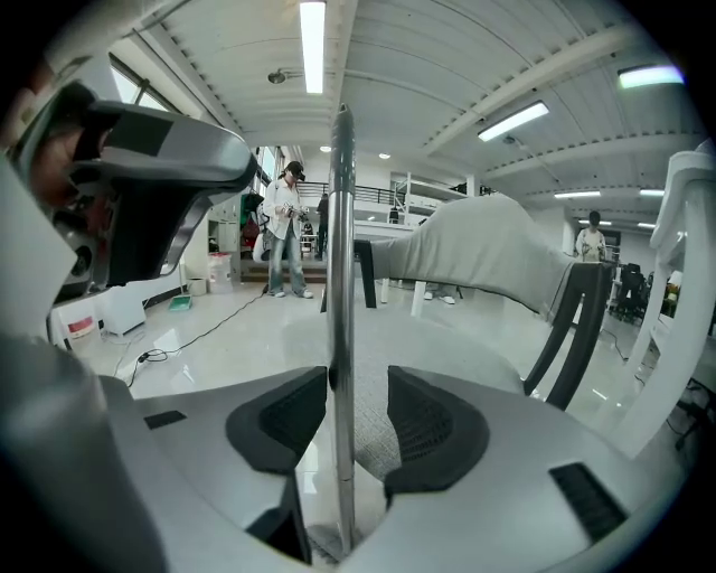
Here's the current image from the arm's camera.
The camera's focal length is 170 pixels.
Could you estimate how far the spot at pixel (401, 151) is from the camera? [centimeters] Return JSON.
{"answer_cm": 298.3}
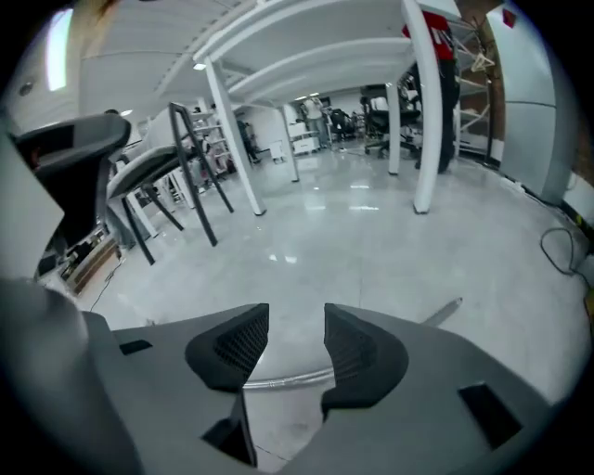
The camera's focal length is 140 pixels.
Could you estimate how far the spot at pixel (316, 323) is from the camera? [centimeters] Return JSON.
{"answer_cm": 23.9}
